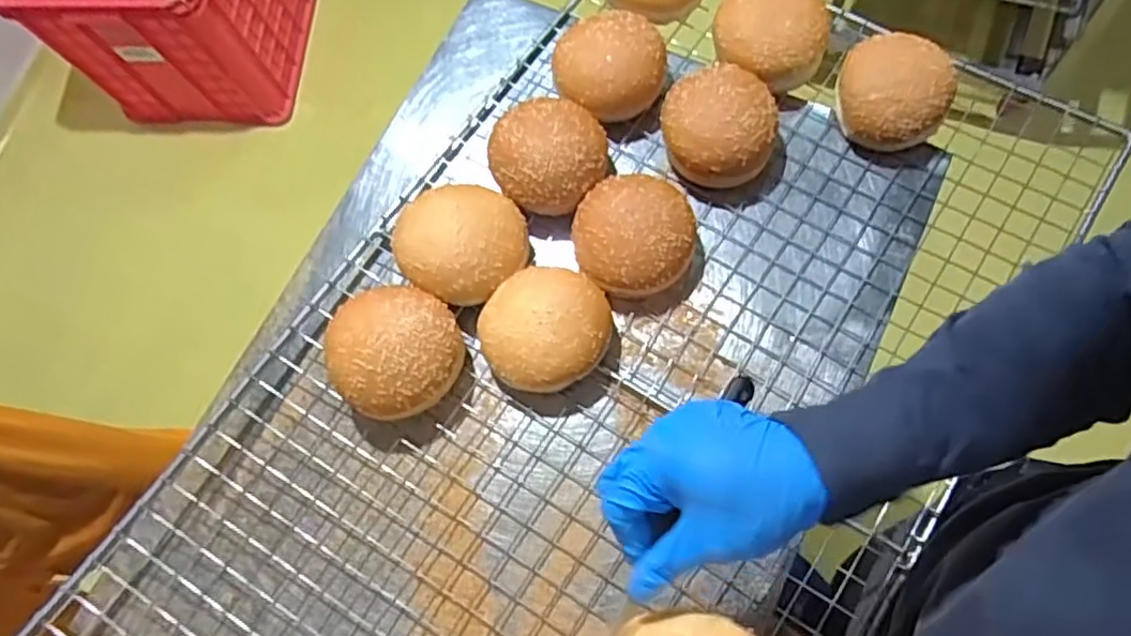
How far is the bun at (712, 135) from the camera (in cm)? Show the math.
Endpoints: (720, 63), (720, 192)
Actual size ~ 11.6 cm
Size in the image = 192 - 63 = 129 px
Focal length ~ 700 px
Depth = focal length * actual size / size in the image = 700 * 11.6 / 129 = 62.9 cm
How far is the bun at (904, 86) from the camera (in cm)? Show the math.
Endpoints: (835, 91), (956, 91)
Actual size ~ 10.9 cm
Size in the image = 956 - 835 = 121 px
Depth = focal length * actual size / size in the image = 700 * 10.9 / 121 = 63.1 cm
